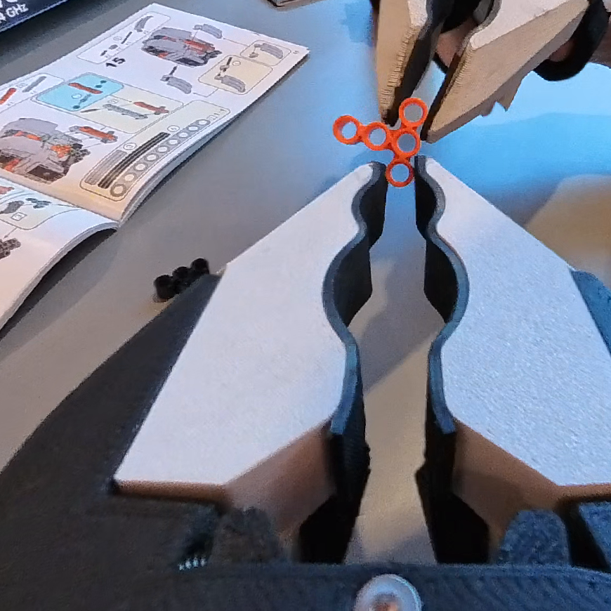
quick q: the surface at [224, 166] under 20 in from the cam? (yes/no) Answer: yes
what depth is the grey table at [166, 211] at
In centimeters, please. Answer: Close to 28.7 cm.
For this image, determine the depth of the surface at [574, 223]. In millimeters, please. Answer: I'd estimate 271 mm.
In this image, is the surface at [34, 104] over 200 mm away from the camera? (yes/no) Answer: yes
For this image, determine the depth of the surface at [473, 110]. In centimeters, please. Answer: Somewhere near 14.0 cm.
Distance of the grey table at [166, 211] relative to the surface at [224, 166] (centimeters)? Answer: Estimated: 4.1 cm.
